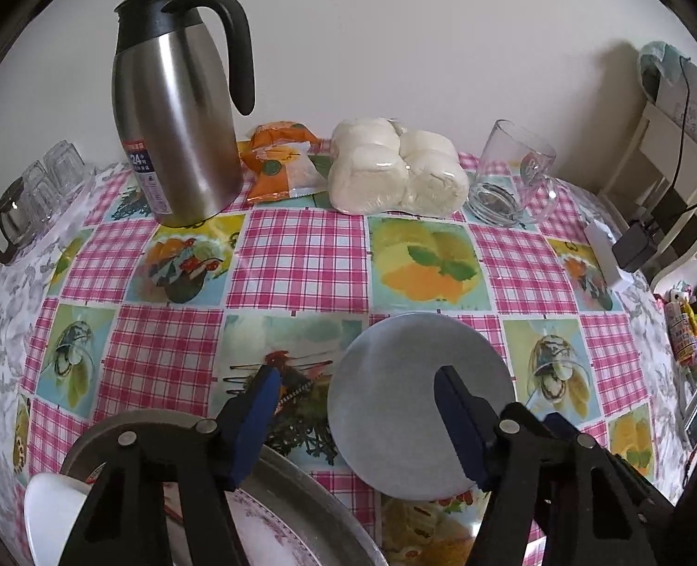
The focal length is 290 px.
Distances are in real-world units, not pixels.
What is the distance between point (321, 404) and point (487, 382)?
0.377 ft

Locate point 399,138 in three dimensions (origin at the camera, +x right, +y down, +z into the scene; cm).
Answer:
(5.6, -16.3, 28.9)

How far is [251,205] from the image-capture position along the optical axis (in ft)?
0.989

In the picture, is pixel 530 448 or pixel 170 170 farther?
pixel 170 170

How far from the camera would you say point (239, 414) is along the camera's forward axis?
0.077 meters

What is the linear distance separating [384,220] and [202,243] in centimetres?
19.1

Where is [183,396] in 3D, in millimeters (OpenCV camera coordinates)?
(-128, 86, 182)

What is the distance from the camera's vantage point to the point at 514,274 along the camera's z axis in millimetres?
266

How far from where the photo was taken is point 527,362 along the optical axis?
214mm

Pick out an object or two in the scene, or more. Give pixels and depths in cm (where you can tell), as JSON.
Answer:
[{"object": "pink-patterned plate", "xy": [268, 540]}, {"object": "pink checked tablecloth", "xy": [301, 252], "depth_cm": 26.2}, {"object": "glass mug", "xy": [514, 178]}, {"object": "round metal tray", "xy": [319, 494], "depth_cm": 10.6}, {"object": "orange packet", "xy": [277, 164], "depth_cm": 27.8}, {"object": "steel jug", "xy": [180, 117], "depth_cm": 19.3}]

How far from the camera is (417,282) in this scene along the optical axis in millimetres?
252

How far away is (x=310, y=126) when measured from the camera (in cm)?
39.5

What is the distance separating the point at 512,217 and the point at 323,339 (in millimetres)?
264

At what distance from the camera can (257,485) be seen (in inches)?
4.29

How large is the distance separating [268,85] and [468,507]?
53.0cm

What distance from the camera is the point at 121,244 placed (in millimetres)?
261

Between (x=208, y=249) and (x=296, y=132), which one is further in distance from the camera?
(x=296, y=132)

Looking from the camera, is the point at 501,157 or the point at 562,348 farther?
the point at 501,157
